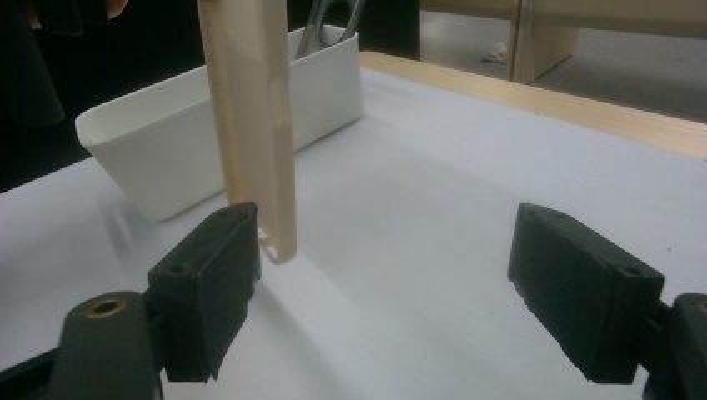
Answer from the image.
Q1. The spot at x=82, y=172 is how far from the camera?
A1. Looks like 0.446 meters.

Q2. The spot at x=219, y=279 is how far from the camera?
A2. Looks like 0.073 meters.

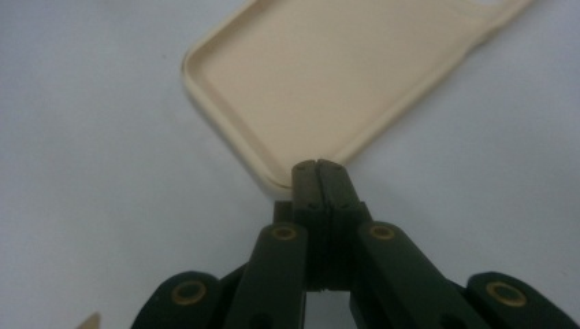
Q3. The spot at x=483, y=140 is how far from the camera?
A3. Looks like 0.117 meters.

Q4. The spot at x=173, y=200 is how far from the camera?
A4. Looks like 0.125 meters.

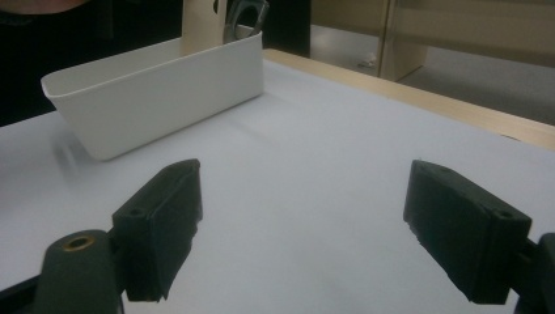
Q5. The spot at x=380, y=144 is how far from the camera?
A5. Looks like 0.334 meters.

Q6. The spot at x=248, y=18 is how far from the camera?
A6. Looks like 0.462 meters.

